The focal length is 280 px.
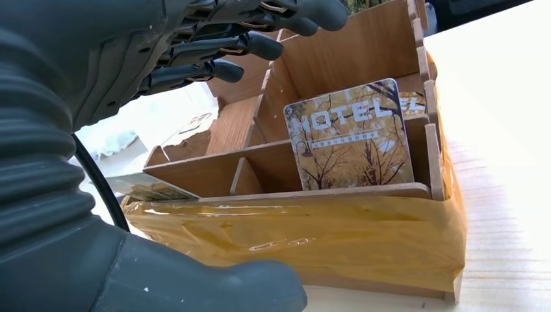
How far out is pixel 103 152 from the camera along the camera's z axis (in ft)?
2.642

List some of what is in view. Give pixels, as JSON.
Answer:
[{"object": "wooden box", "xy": [364, 58]}]
